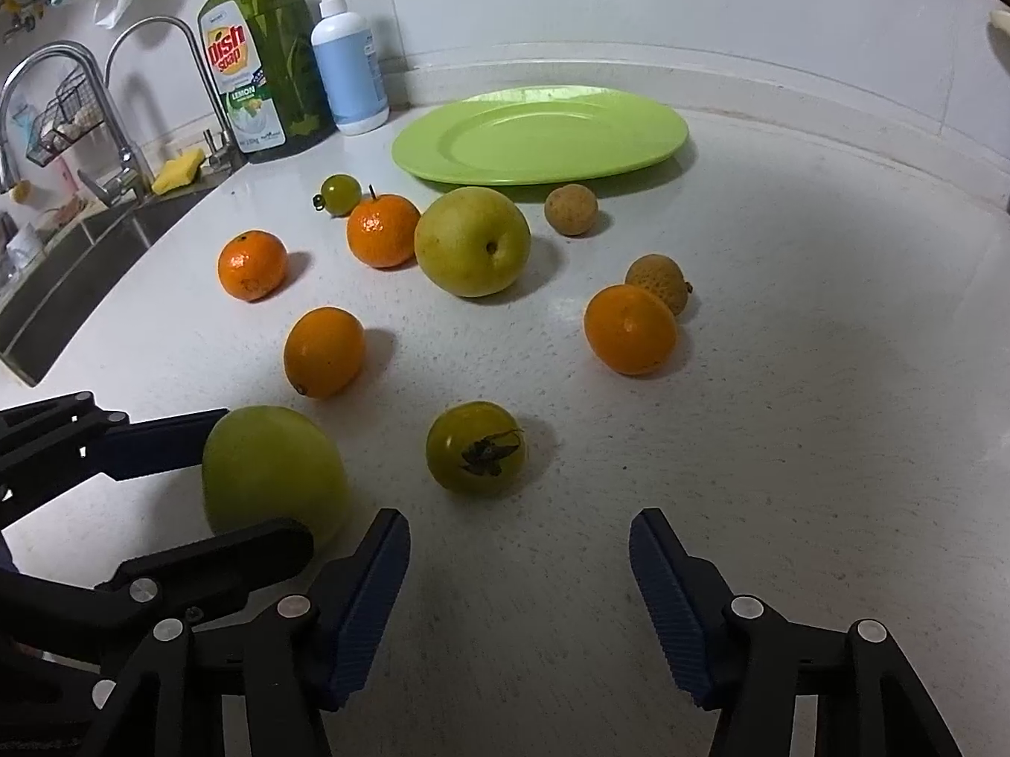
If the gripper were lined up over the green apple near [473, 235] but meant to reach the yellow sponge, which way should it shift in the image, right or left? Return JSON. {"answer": "left"}
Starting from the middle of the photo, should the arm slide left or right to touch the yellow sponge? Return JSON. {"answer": "left"}
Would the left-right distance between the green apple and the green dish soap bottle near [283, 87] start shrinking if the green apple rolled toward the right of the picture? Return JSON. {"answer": "no"}
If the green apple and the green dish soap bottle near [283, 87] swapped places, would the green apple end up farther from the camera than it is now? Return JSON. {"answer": "yes"}
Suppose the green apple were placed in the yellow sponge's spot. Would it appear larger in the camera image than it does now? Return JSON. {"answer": "no"}
